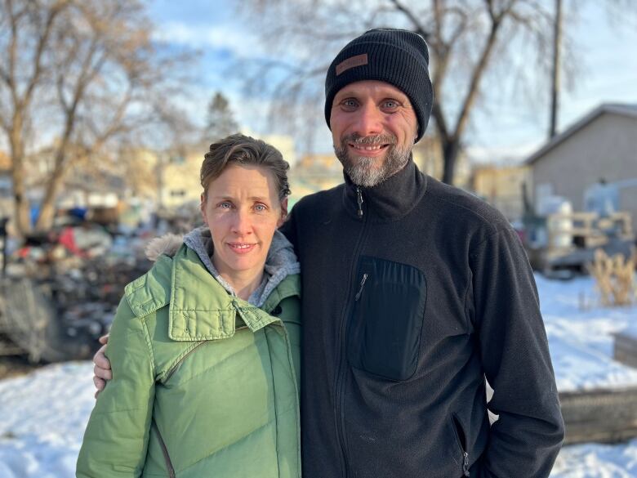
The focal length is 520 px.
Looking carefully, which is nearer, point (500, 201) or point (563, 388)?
point (563, 388)

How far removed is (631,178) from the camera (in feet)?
56.2

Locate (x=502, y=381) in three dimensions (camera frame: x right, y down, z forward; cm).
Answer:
(58, 45, 163)

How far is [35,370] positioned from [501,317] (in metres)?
7.38

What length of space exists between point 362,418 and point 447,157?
40.1 feet

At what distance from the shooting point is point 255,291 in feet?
6.32

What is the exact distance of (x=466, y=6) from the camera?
12312 millimetres

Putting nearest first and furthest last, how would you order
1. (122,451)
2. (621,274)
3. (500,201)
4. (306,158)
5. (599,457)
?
(122,451), (599,457), (621,274), (306,158), (500,201)

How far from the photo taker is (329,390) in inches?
67.9

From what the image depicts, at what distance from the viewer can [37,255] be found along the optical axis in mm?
13297

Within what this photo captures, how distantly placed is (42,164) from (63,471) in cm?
2226

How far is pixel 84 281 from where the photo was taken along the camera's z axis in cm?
1069

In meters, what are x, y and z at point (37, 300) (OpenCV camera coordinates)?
(-4.26, 0.93, 7.82)

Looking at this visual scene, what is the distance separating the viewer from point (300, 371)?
186cm

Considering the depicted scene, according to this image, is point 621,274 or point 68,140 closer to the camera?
point 621,274

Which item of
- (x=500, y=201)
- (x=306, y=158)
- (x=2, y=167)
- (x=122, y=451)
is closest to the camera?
(x=122, y=451)

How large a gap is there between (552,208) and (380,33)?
15136 mm

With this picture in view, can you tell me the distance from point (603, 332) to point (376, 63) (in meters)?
7.45

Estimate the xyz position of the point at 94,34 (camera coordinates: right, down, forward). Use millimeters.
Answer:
(-7214, -6570, 16594)

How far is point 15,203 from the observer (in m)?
18.2

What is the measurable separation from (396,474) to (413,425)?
17 cm

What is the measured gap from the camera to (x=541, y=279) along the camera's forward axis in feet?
41.9

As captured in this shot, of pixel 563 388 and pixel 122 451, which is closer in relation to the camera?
pixel 122 451
